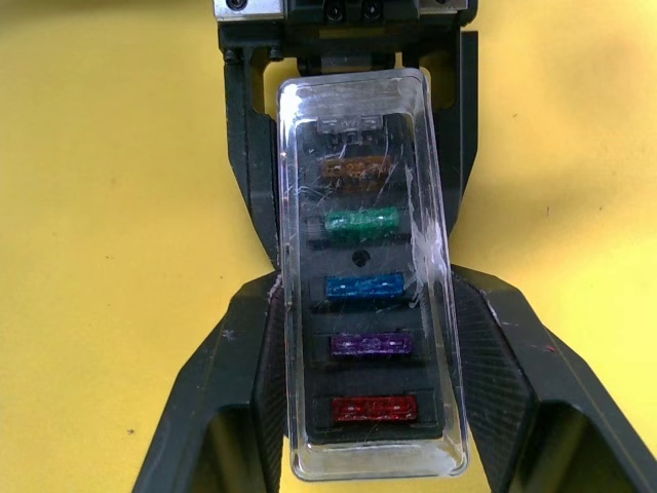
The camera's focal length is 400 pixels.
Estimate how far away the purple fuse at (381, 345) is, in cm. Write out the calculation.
Actual span ≈ 1.8 cm
Opposite edges: (332, 345), (412, 345)
Span in pixels = 412 - 332 = 80 px
Distance from the camera = focal length * actual span / span in pixels = 400 * 1.8 / 80 = 9.0 cm
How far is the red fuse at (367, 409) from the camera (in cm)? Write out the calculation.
Actual span ≈ 1.8 cm
Opposite edges: (332, 410), (416, 408)
Span in pixels = sqrt((416 - 332)^2 + (410 - 408)^2) = 84 px
Distance from the camera = focal length * actual span / span in pixels = 400 * 1.8 / 84 = 8.6 cm
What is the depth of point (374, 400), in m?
0.088
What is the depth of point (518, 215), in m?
0.139
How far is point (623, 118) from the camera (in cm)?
15.0
